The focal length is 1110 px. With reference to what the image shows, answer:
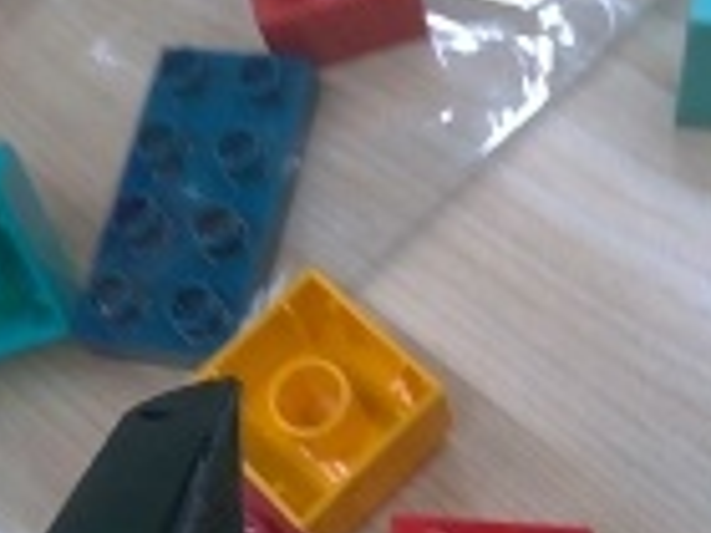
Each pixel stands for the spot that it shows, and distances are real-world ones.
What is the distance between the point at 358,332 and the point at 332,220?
0.125ft

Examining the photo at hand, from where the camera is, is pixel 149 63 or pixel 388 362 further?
pixel 149 63

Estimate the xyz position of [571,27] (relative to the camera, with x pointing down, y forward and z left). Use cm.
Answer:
(-4.6, 22.2, -4.3)

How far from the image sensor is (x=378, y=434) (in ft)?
0.596

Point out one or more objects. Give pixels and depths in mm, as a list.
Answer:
- yellow brick [327,398]: 181 mm
- blue brick [195,200]: 209 mm

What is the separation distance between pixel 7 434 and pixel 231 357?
55 mm

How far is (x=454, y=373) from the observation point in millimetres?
196

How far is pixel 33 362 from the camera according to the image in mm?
212

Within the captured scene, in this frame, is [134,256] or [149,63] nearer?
[134,256]

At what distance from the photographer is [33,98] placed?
9.41 inches

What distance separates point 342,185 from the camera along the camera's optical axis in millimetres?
216

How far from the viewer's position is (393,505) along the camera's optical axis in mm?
187

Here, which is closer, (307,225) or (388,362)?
(388,362)

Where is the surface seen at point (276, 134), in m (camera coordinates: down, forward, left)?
(-0.024, 0.212, 0.015)

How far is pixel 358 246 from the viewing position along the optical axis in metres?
0.210

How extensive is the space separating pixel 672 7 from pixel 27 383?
0.144m

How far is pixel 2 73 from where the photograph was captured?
0.799 ft

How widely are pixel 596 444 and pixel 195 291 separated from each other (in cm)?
7.6
